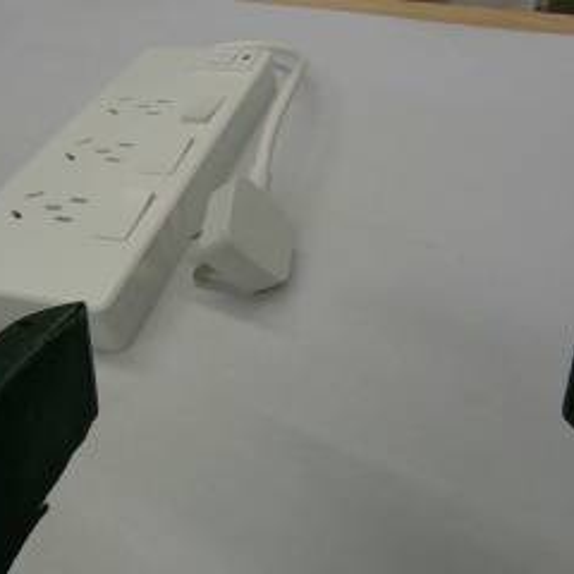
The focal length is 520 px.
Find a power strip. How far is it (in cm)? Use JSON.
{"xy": [82, 230], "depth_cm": 20.7}
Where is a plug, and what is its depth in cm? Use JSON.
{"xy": [245, 245], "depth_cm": 18.9}
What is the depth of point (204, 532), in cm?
14.6
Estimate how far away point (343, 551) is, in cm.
13.9
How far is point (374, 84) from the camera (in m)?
0.32
